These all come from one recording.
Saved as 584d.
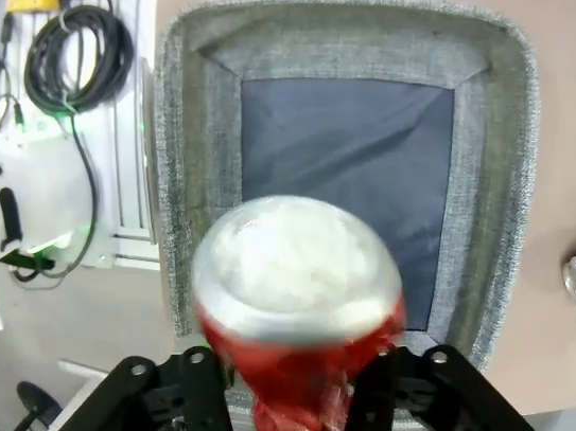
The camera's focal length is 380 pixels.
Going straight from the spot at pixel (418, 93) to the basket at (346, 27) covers 71 mm.
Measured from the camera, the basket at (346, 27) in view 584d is 238 mm away.
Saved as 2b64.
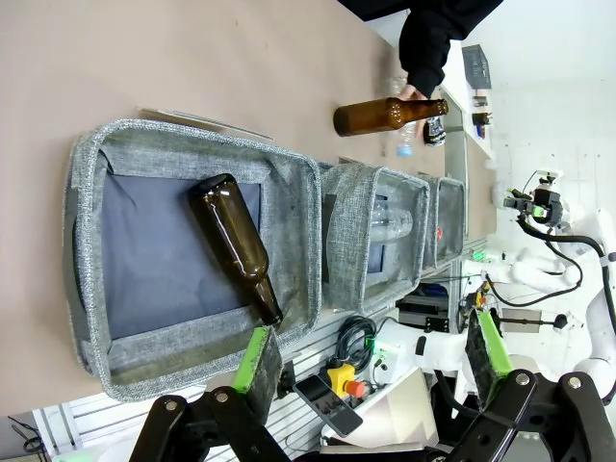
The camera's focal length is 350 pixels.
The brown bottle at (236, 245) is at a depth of 373 mm.
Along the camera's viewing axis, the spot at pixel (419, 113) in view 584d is 263 mm out.
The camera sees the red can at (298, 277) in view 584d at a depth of 109 mm.
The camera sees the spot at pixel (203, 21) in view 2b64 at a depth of 357 mm.
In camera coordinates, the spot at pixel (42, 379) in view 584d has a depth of 957 mm.
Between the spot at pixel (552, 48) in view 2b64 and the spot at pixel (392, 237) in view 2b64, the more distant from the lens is the spot at pixel (552, 48) in view 2b64.
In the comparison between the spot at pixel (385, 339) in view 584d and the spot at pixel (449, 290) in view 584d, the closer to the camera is the spot at pixel (385, 339) in view 584d.
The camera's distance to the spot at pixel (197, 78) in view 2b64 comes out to 364 mm.
